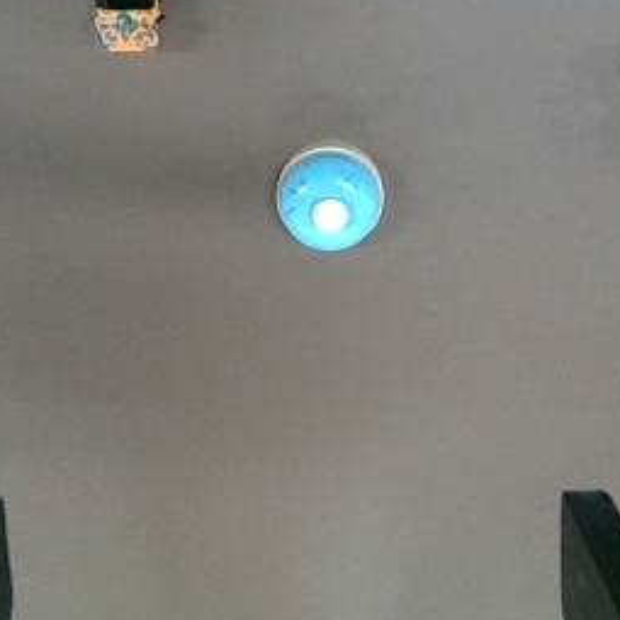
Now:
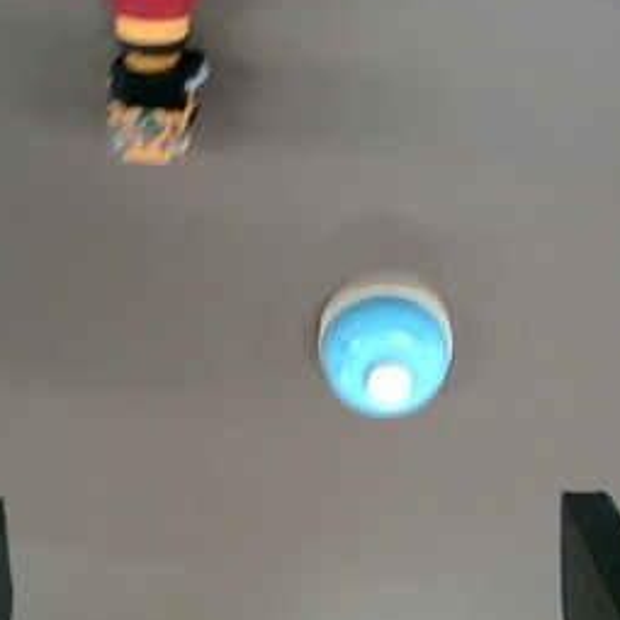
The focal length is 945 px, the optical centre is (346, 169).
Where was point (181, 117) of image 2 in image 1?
[150, 15]
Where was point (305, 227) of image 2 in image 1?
[257, 104]
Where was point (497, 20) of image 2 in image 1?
out of view
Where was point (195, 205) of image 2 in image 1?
[171, 94]
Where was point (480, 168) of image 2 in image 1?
[387, 42]
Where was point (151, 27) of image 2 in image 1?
out of view
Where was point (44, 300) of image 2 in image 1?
[60, 185]
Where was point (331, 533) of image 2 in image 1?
[308, 372]
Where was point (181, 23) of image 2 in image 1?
out of view
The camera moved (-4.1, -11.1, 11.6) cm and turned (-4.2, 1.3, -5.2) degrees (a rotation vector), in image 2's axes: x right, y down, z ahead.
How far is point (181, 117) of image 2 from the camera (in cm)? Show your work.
Same point in image 1: (150, 15)
Lens distortion: small
With the camera's turn undone = (150, 15) rotated by (4.2, -1.3, 5.2) degrees = (143, -77)
Shift in y = -77 − 117 = -194 px
Pixels from centre = -77 − 169 = -246 px
Depth = (focal length × move down − pixels from centre × move ahead) ÷ shift = (945 × (-11.1) − (-246) × 11.6) ÷ (-194) = (-10489.5 − (-2853.6)) ÷ (-194) = -7635.9 ÷ (-194) = 39.4 cm
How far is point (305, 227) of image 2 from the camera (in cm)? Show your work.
Same point in image 1: (257, 104)
Lens distortion: small
With the camera's turn undone = (257, 104) rotated by (4.2, -1.3, 5.2) degrees = (244, 25)
Shift in y = 25 − 227 = -202 px
Pixels from centre = 25 − 169 = -144 px
Depth = (focal length × move down − pixels from centre × move ahead) ÷ shift = (945 × (-11.1) − (-144) × 11.6) ÷ (-202) = (-10489.5 − (-1670.4)) ÷ (-202) = -8819.1 ÷ (-202) = 43.7 cm
